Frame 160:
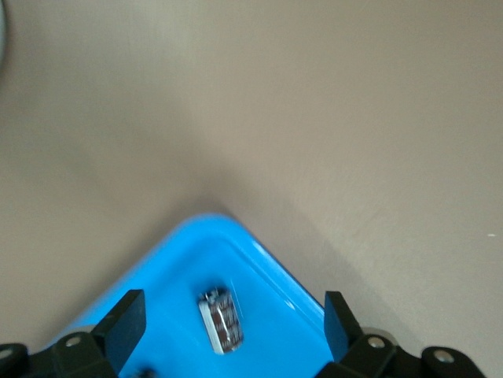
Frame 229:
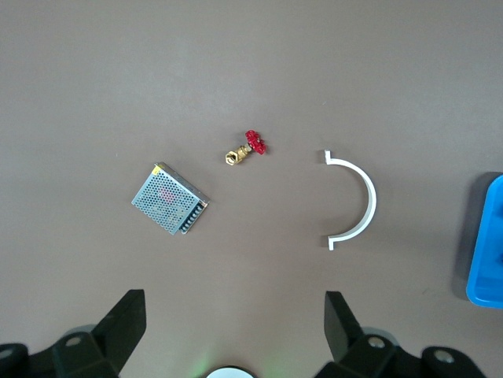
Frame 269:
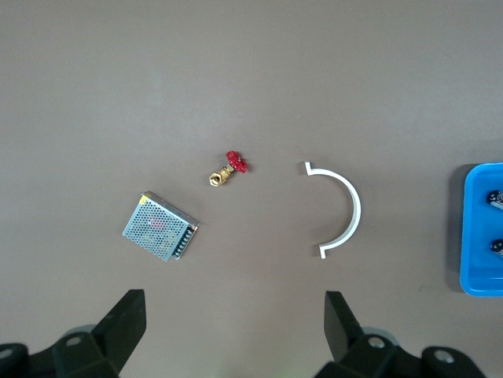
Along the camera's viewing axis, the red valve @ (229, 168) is 59.8 centimetres out.
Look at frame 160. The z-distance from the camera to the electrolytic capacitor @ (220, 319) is 25.8 centimetres.
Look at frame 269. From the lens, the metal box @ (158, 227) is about 62.5 centimetres away.
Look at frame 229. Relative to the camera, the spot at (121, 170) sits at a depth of 64.8 centimetres.
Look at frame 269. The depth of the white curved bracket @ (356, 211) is 59.5 centimetres.
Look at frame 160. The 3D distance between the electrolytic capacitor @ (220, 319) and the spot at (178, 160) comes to 13.9 centimetres.
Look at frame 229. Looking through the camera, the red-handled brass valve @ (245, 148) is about 58.1 centimetres away.
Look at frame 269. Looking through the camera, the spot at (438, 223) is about 61.1 centimetres away.
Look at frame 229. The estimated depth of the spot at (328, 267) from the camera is 64.2 centimetres.
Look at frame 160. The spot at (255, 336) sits 27.6 centimetres from the camera.
